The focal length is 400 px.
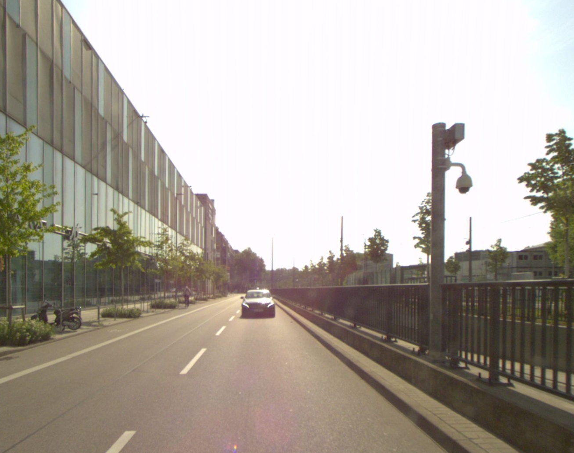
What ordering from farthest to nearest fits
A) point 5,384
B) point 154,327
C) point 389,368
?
1. point 154,327
2. point 5,384
3. point 389,368

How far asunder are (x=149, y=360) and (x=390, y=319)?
18.4ft

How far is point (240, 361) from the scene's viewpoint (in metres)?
8.65

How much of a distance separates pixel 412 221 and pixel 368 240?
31.6ft

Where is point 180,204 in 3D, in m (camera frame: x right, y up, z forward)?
(-14.91, 2.79, 55.72)

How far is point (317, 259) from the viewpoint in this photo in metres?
62.2

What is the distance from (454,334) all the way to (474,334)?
41 cm

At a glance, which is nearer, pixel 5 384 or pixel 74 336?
pixel 5 384

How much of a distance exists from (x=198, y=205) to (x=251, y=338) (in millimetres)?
61110

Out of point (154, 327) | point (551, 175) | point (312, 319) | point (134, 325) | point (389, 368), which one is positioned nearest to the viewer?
point (389, 368)

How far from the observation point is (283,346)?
10.7m

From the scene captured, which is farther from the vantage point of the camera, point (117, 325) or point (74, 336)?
point (117, 325)

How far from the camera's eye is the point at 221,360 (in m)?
8.74

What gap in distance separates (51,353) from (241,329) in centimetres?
703

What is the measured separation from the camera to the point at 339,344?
9.92 meters

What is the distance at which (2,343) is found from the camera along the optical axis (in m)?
10.2

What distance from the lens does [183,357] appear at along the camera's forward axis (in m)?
9.28

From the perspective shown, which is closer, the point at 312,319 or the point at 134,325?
the point at 312,319

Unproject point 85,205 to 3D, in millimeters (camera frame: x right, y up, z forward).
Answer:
(-12887, 1294, 25064)

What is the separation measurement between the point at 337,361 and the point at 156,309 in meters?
21.3

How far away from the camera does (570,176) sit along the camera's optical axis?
13.2m

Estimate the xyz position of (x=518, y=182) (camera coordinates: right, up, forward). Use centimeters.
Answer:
(757, 130, 1428)

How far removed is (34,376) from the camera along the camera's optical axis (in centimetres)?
732
